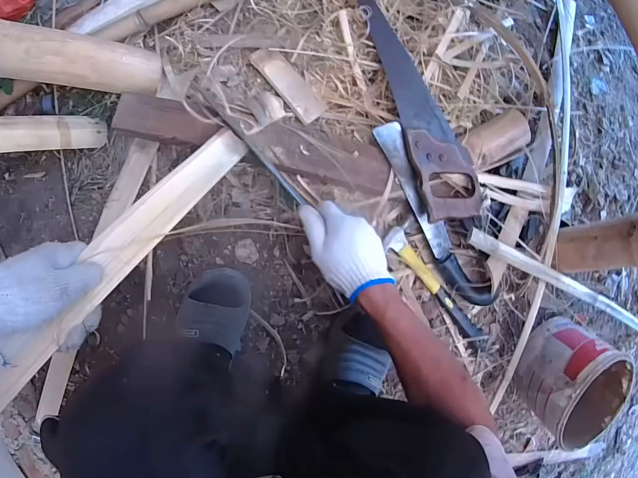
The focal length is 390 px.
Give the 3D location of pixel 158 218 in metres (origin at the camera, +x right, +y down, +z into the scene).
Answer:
(-0.173, -0.021, 0.390)

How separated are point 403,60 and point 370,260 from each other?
301 millimetres

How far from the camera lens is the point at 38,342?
0.828ft

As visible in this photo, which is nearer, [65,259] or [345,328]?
[65,259]

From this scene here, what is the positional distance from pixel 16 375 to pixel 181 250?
36.8 cm

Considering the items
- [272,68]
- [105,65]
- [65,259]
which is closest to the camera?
[65,259]

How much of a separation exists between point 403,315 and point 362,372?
163mm

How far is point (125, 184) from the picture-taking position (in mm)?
531

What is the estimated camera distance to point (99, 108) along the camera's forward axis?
0.519 m

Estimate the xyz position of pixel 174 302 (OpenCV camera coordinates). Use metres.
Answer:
(-0.226, 0.104, 0.577)

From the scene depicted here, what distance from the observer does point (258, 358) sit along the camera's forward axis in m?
0.595

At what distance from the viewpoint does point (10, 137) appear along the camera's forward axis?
360 mm

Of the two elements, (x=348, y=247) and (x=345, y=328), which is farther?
(x=345, y=328)

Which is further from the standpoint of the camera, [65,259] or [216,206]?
[216,206]

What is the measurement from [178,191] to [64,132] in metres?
0.228

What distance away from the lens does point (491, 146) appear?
53.9cm

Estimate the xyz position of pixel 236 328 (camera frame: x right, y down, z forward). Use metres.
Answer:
(-0.123, 0.139, 0.571)

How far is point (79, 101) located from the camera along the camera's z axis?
0.520 meters

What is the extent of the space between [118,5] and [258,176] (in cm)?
37.5

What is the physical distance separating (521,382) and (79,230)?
2.651ft

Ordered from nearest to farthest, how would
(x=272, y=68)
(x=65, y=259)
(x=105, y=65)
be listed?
(x=65, y=259)
(x=105, y=65)
(x=272, y=68)

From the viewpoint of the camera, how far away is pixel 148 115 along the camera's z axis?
19.75 inches

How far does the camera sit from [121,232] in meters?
0.354
